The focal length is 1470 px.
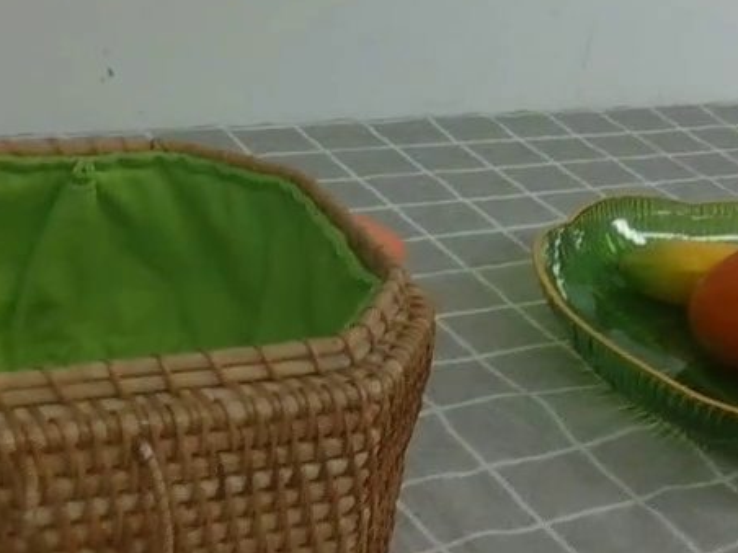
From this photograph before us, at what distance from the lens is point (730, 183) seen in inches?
38.99

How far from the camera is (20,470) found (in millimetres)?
369

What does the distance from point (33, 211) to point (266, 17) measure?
0.415 meters

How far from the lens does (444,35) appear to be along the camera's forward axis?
97.7 centimetres

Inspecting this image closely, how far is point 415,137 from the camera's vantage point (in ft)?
3.207

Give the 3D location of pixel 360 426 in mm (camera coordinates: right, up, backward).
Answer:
(-2, -43, -423)

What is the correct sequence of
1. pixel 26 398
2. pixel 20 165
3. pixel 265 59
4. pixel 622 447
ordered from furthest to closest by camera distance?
1. pixel 265 59
2. pixel 622 447
3. pixel 20 165
4. pixel 26 398

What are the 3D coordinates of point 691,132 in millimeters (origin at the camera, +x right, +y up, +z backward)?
(240, 107, -1083)

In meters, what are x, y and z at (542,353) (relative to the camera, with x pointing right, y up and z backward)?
(0.087, -0.038, -0.733)

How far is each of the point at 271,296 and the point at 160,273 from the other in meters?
0.047

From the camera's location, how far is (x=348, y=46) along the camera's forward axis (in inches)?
36.99

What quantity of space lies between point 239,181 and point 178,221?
0.028m

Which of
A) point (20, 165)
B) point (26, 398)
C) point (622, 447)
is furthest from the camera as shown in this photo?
point (622, 447)

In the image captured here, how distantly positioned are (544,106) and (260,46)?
245 millimetres

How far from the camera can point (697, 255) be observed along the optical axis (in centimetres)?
76.3

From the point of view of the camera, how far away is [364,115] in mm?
972

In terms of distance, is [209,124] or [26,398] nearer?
[26,398]

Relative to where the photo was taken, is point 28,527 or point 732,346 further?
point 732,346

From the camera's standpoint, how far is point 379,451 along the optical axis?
0.442m

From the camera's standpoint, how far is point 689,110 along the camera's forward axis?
3.725 ft

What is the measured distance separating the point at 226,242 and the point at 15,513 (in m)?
0.159

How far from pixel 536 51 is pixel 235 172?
0.561 meters

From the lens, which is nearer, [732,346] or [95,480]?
[95,480]
